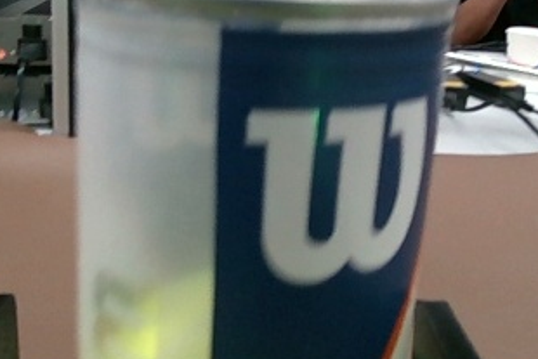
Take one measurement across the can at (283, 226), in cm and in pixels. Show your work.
Physical size ≈ 6.6 cm
Edge pixels: (78, 226), (422, 226)
Size in the image = 422 - 78 = 344 px
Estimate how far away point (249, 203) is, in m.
0.111
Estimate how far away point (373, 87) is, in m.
0.111
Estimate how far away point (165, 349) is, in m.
0.119
